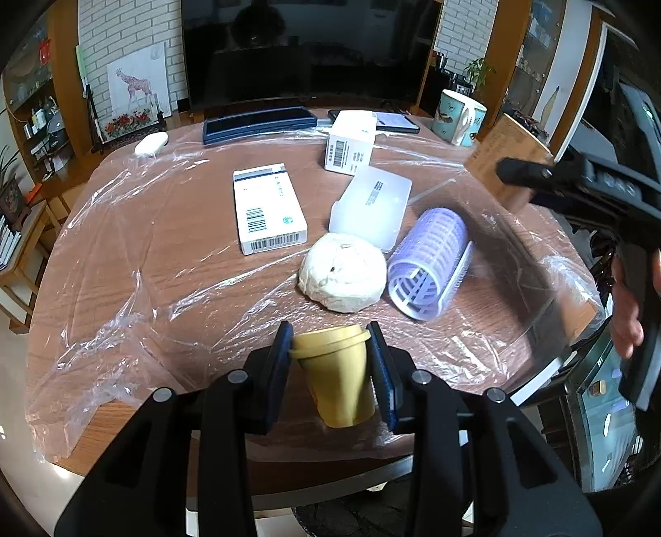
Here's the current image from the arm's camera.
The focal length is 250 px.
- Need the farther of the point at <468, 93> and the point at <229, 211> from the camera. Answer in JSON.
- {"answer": "point at <468, 93>"}
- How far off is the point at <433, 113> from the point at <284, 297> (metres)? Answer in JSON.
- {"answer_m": 1.677}
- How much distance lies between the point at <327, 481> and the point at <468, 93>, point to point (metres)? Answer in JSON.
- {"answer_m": 1.797}
